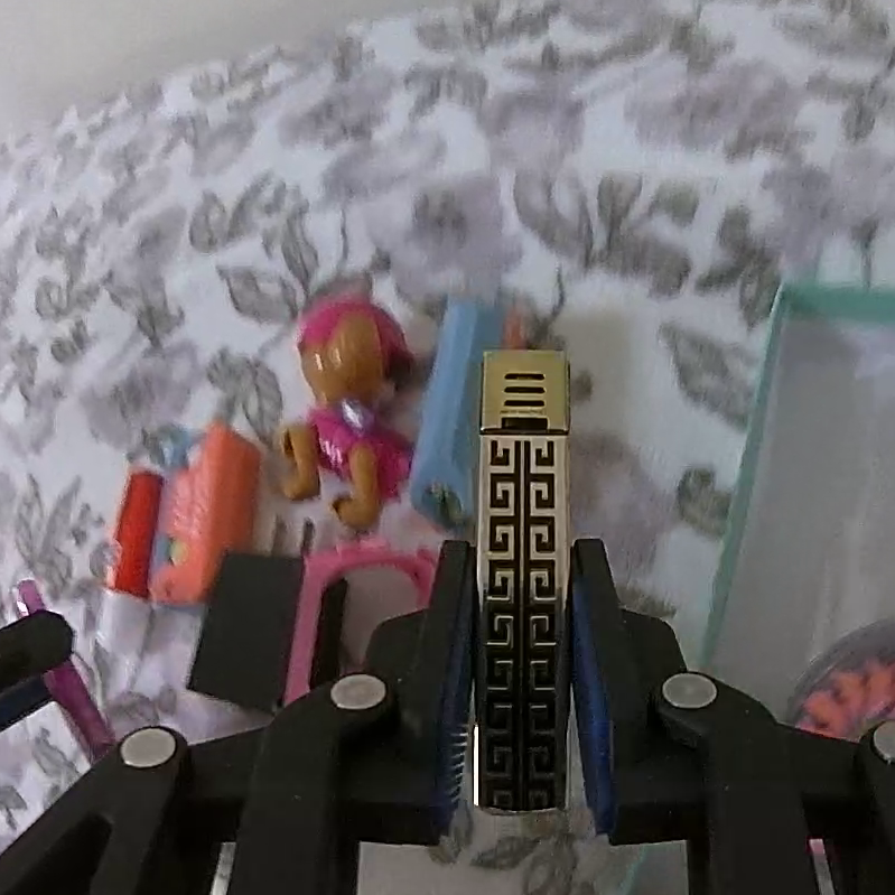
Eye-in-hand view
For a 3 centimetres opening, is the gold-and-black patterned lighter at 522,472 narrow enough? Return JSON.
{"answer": true}
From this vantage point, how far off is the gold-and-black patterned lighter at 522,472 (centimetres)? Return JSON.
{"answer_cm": 11.4}
